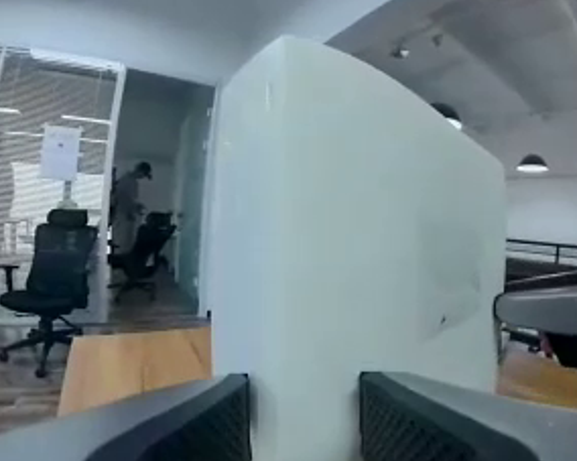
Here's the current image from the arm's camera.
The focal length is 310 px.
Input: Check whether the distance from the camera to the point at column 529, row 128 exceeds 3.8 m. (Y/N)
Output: Y
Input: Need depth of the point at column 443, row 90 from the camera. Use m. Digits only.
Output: 4.51
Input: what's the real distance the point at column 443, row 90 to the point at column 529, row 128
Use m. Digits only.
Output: 2.46
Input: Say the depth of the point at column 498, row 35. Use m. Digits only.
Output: 2.94
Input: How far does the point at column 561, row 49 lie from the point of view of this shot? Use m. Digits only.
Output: 2.82
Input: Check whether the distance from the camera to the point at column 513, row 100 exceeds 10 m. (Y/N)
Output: N
